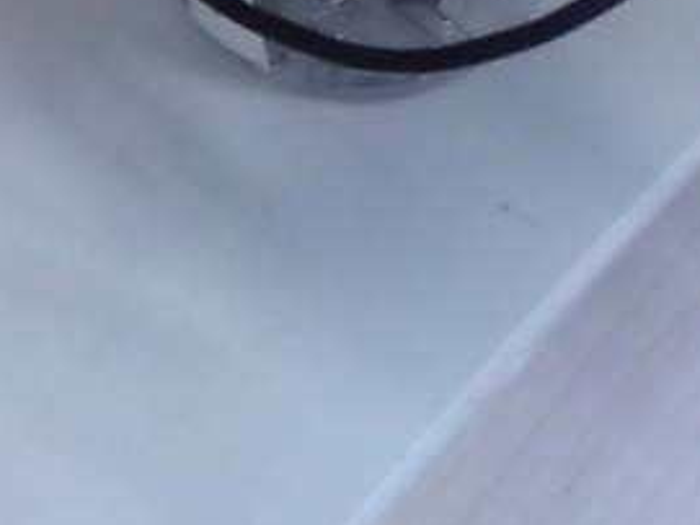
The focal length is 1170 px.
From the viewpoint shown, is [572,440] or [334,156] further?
[572,440]

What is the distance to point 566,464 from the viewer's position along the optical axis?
1.021ft

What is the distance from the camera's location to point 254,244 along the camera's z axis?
279mm

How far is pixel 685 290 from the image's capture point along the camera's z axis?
1.075 feet

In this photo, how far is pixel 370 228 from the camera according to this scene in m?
0.278

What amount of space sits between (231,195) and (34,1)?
0.074 meters

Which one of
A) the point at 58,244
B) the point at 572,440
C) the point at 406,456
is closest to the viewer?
the point at 406,456

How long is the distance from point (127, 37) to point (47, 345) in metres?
0.080

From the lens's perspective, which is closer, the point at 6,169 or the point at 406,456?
the point at 406,456

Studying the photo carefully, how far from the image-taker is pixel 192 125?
292 millimetres

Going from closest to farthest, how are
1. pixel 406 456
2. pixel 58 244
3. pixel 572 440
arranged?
pixel 406 456 < pixel 58 244 < pixel 572 440

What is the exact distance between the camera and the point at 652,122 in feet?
0.930

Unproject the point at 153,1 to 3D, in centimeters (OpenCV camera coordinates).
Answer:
(-4.8, -6.6, 30.7)

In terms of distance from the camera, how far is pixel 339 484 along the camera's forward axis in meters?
0.255

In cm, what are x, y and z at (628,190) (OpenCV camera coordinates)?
(6.7, -1.8, 27.7)

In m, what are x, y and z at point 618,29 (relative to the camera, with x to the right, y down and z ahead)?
(0.068, -0.060, 0.295)

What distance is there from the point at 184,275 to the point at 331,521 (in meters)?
0.066

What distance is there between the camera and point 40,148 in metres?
0.293

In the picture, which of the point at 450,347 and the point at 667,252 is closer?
the point at 450,347

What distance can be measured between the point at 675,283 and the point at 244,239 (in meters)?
0.128

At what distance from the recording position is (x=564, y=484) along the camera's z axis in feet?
1.014

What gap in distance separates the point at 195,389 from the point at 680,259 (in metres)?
0.147

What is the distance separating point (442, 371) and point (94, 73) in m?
0.114
